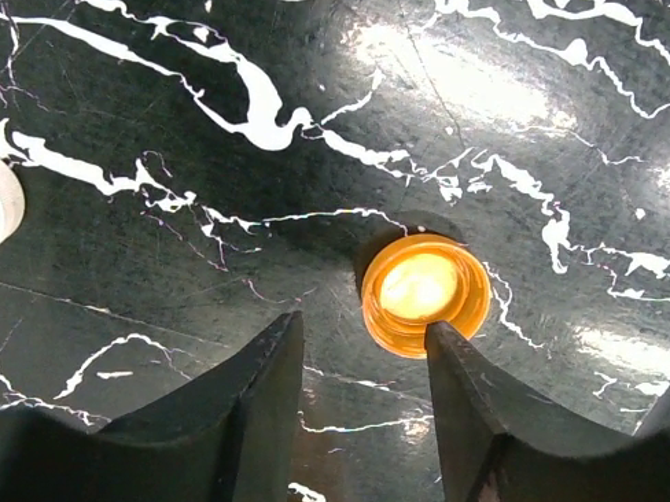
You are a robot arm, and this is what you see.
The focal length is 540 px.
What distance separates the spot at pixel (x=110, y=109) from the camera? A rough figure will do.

6 inches

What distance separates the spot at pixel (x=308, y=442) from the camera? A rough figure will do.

8 inches

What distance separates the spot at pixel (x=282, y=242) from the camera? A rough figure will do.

7 inches

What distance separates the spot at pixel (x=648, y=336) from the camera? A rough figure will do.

8 inches

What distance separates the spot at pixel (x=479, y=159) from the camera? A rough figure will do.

6 inches

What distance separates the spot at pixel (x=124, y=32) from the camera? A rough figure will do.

6 inches

